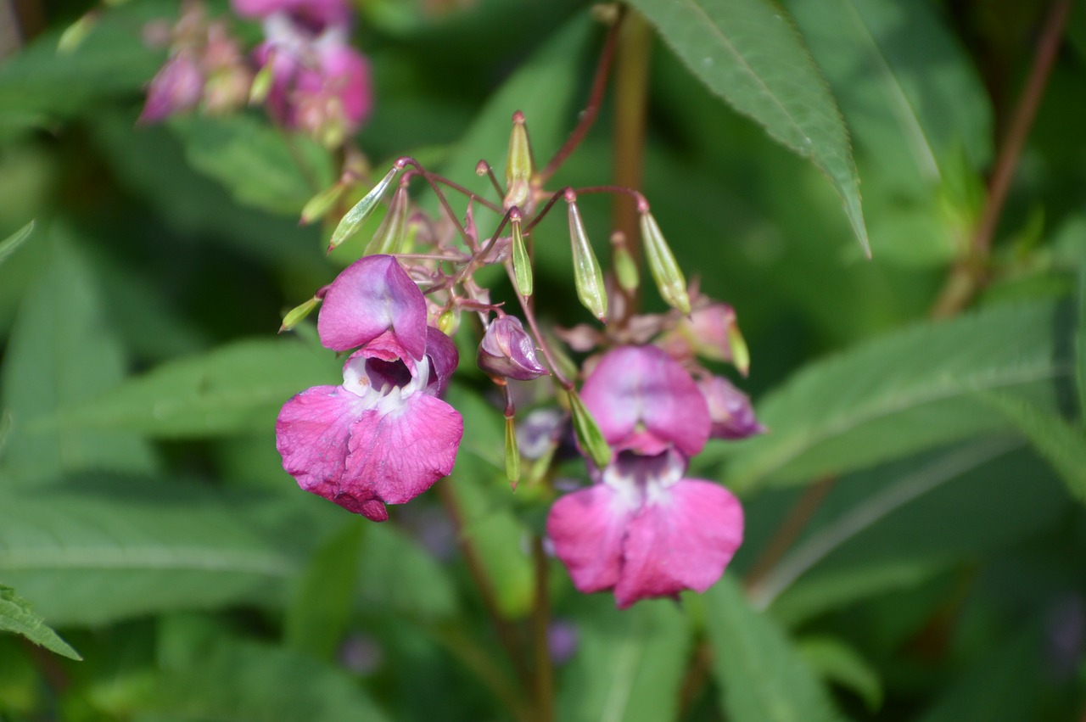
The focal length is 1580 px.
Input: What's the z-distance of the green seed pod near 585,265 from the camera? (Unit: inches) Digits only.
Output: 8.4
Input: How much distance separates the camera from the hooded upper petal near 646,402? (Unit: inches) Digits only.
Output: 9.2
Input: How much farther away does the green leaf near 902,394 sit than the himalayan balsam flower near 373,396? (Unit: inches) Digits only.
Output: 2.9
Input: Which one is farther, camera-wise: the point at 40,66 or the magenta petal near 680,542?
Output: point at 40,66
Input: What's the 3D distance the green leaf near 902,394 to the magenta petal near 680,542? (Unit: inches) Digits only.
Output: 3.1
